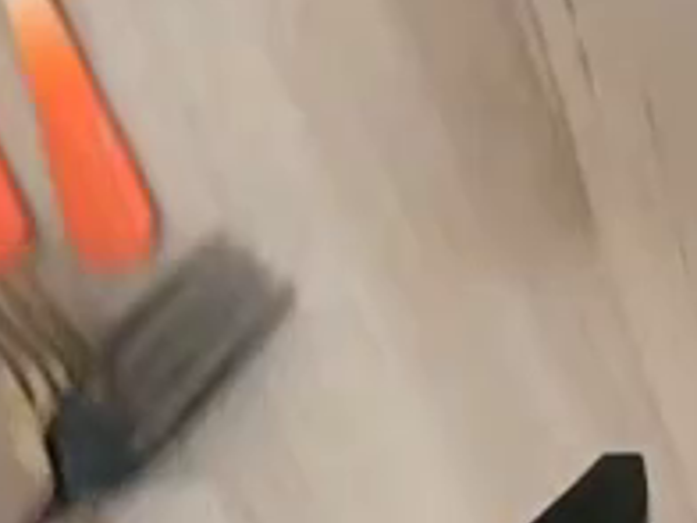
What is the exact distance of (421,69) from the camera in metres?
0.220

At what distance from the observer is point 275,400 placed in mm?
242

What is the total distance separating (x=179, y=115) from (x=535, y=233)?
2.78 inches

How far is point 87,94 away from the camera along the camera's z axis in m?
0.236

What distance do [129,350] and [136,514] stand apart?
3.5cm

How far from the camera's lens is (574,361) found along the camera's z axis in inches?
8.82

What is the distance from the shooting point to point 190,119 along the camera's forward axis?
23.4 cm

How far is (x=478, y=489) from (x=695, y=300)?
0.059 m

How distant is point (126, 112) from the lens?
23.7 centimetres

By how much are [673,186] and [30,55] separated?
12.2 centimetres

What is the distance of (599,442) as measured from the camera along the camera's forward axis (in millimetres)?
226

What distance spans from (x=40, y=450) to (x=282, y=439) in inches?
1.96

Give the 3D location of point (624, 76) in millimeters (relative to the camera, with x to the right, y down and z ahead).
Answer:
(51, -34, 210)

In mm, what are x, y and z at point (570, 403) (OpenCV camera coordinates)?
(44, 28, 226)

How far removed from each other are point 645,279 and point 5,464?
13.6cm

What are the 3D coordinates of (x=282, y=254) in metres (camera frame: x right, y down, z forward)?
(-0.011, -0.001, 0.235)

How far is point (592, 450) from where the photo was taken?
227 mm

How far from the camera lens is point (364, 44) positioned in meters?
0.222
